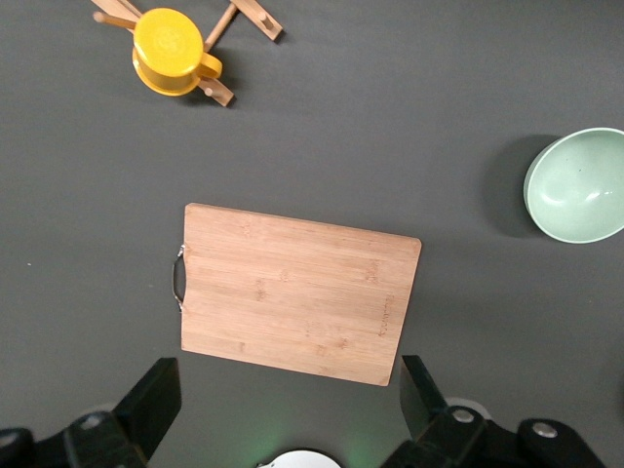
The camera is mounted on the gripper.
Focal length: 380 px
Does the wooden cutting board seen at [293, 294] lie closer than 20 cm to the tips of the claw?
No.
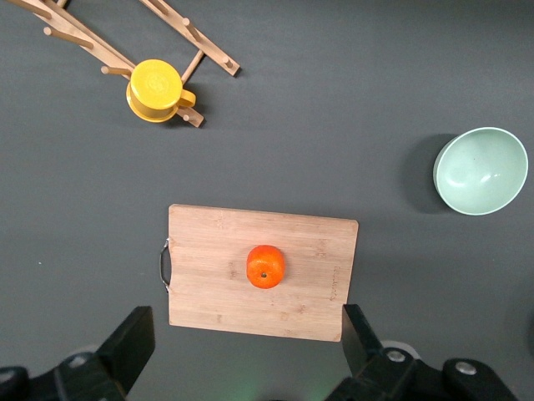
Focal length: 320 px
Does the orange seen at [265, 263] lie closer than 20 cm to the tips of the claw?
No.
